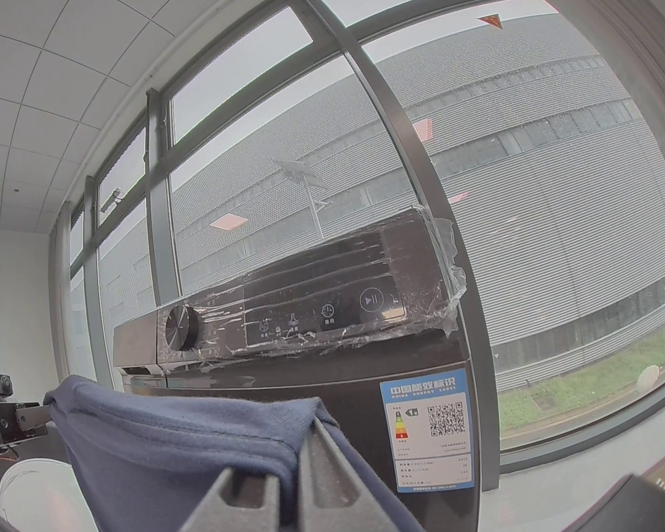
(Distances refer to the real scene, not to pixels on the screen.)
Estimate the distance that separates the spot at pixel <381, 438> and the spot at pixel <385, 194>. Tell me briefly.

Just about 93.5 centimetres.

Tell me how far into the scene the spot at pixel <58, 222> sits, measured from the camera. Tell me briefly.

206.4 centimetres.

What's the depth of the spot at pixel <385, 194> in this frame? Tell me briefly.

Somewhere near 99.7 centimetres.

